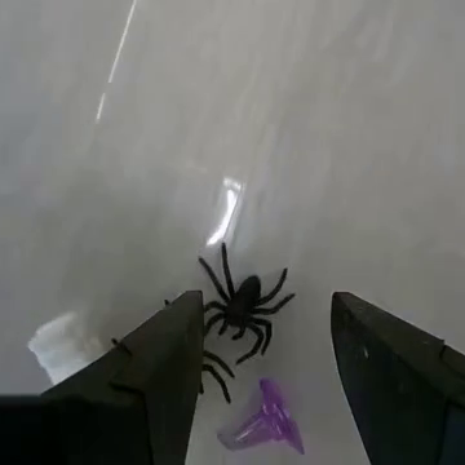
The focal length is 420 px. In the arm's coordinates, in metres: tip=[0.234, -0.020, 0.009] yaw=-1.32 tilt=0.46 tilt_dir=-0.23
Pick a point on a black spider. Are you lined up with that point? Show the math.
Black spider: pixel (243, 309)
Spot straight below the gripper: (250, 302)
Error right in the image: about -0.002 m
Error up in the image: about -0.001 m
Image right, in the arm's axes = (cos(yaw), sin(yaw)) = (cos(-1.32), sin(-1.32)) = (0.248, -0.969)
Image up, in the arm's axes = (-sin(yaw), cos(yaw)) = (0.969, 0.248)
Move = error right * image right + error up * image up = -0.002 * (0.248, -0.969) + (-0.001) * (0.969, 0.248) = (-0.001, 0.002) m
Target = tip + move = (0.234, -0.020) + (-0.001, 0.002) = (0.233, -0.018) m
Distance to move = sqrt((-0.001)^2 + 0.002^2) = 0.002 m
Lined up (within 0.02 m)? 0.002 < 0.02, so yes
